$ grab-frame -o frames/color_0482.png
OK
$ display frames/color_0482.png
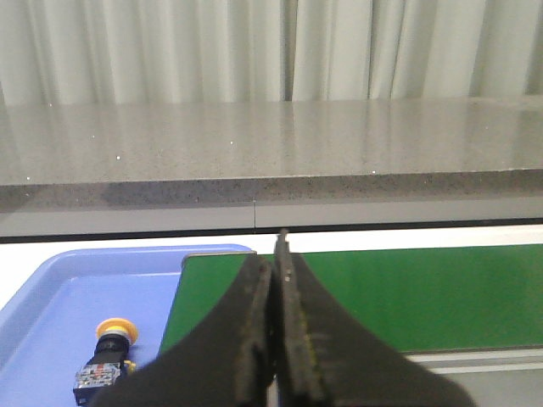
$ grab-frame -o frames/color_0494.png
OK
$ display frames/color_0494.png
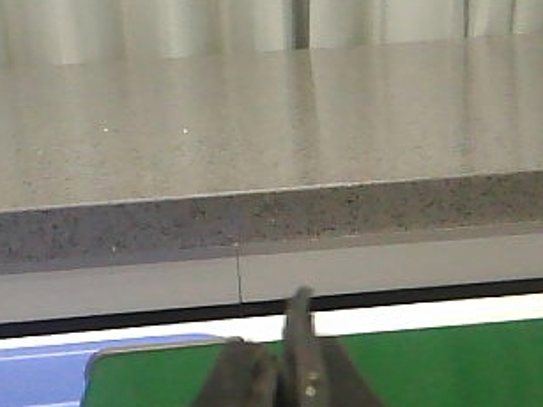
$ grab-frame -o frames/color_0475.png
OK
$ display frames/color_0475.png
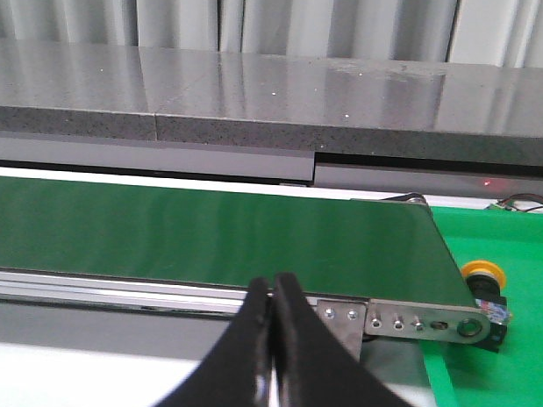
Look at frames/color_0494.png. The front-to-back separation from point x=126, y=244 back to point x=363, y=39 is 0.65 m.
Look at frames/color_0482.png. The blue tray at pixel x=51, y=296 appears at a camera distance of 0.49 m.
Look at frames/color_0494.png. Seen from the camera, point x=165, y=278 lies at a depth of 0.63 m.
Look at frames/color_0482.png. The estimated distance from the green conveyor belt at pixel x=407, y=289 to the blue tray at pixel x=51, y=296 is 0.40 m.
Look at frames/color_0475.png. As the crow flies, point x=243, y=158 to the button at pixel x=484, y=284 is 0.35 m.
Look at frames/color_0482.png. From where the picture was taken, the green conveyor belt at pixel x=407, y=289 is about 0.39 m away.
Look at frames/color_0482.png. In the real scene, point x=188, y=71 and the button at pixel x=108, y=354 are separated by 0.95 m, point to point.
